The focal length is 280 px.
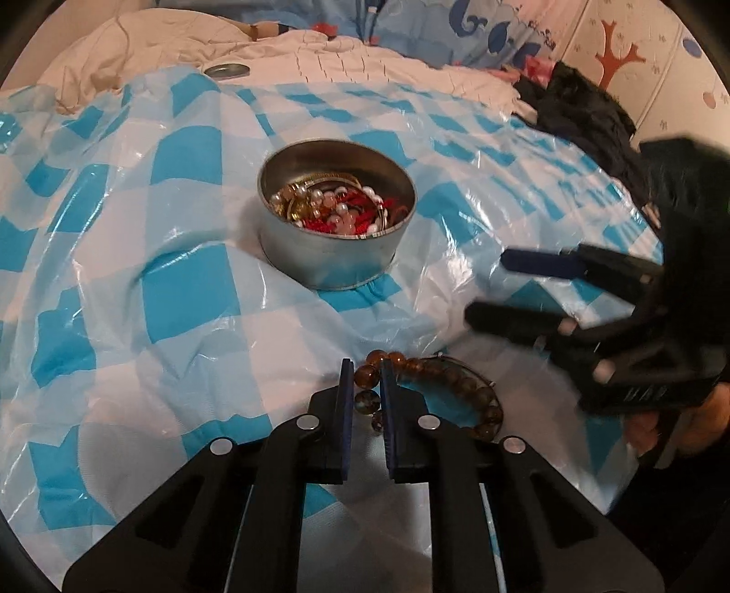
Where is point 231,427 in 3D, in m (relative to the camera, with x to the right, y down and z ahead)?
(-0.058, 0.057, 0.105)

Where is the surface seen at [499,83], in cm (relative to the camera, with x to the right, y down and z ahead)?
(52.4, -82.1, 74.8)

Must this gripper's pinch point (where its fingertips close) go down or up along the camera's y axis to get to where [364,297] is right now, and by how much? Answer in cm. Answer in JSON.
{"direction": "up", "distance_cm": 3.5}

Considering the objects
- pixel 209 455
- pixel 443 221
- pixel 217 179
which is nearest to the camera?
pixel 209 455

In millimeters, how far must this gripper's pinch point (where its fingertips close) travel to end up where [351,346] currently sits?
23

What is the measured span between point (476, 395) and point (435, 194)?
15.6cm

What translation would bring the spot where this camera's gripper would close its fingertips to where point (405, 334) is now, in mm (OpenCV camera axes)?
(26, -13, 33)

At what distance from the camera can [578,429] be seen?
5.08 inches

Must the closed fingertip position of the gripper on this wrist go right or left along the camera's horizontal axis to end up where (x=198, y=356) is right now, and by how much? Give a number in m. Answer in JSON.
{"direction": "left", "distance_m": 0.080}

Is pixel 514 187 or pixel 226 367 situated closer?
pixel 226 367

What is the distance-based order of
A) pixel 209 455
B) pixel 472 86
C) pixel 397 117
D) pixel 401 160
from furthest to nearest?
pixel 472 86 → pixel 397 117 → pixel 401 160 → pixel 209 455

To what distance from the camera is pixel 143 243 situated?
0.123 meters

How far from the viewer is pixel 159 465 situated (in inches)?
3.10

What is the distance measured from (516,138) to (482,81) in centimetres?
42.9

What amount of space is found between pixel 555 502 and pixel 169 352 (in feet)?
0.538

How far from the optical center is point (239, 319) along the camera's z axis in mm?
136

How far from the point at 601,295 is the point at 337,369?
0.849 feet

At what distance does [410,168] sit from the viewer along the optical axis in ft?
0.826

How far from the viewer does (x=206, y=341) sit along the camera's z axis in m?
0.124

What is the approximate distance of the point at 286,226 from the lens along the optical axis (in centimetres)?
13.3

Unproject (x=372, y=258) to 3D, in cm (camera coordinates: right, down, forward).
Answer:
(0.5, -2.2, 15.6)

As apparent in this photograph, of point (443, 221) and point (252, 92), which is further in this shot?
point (252, 92)

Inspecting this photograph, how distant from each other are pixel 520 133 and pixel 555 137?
0.540 feet

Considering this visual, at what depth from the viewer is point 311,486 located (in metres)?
0.086

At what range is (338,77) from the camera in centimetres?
47.2

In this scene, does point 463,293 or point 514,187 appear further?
point 514,187
